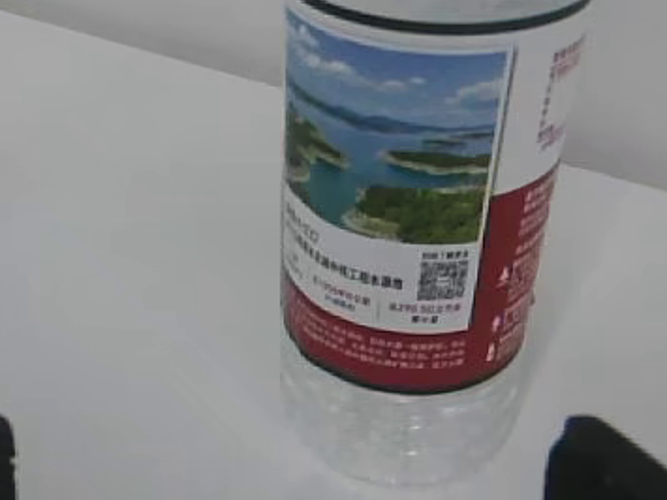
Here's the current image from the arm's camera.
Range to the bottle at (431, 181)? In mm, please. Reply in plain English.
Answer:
The depth of the bottle at (431, 181) is 183 mm.
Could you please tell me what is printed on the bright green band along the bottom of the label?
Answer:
The band along the bottom of the label is actually red, and it has small white text on it.
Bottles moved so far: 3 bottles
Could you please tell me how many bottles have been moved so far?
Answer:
3 bottles
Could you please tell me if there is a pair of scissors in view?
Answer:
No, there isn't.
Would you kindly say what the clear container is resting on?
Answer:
A white surface.
